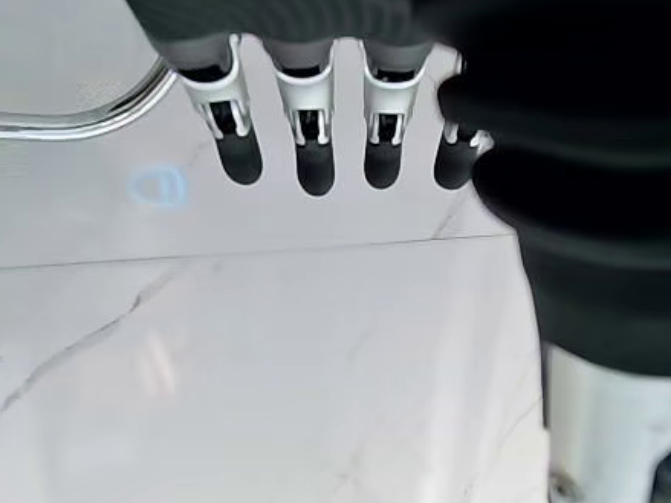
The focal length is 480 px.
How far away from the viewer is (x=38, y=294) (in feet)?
1.537

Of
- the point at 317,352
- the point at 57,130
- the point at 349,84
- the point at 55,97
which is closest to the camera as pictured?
the point at 57,130

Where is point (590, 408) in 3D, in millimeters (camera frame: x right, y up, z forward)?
(35, -22, 62)

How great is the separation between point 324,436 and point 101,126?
486 mm

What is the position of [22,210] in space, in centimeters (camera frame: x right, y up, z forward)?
(-27.0, 3.5, 44.7)

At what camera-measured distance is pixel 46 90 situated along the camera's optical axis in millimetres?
435

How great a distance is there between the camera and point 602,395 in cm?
6.0

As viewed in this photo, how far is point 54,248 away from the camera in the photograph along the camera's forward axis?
0.465 m

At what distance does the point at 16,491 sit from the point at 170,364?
0.187 m

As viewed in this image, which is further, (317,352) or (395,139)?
(317,352)

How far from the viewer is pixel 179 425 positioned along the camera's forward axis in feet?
1.856

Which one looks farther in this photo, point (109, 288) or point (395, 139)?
point (109, 288)

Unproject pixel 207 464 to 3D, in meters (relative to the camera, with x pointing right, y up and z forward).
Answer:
(-0.157, -0.262, 0.595)

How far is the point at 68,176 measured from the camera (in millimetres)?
456

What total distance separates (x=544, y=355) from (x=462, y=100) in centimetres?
3.8

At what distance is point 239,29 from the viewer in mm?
82

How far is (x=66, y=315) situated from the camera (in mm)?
483

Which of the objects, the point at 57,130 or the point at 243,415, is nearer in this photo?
the point at 57,130

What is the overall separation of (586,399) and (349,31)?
0.065m

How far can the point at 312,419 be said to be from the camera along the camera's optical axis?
657 mm

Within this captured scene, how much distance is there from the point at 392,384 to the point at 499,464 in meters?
0.384

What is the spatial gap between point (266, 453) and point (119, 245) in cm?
33.0

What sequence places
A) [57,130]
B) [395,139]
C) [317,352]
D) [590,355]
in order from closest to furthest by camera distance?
[590,355], [395,139], [57,130], [317,352]
